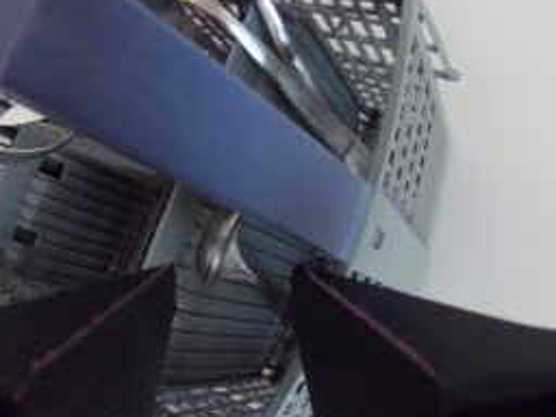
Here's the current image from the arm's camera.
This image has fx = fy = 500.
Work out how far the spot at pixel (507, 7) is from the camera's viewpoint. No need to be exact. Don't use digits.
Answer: Twenty-three centimetres
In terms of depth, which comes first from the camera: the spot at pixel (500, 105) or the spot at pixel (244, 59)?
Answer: The spot at pixel (244, 59)
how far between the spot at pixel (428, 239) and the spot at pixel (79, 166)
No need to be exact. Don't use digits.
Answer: Seventeen centimetres
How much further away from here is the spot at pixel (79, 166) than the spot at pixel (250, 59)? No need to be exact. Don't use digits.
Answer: Nine centimetres
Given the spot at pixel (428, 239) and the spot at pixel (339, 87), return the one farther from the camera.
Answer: The spot at pixel (428, 239)
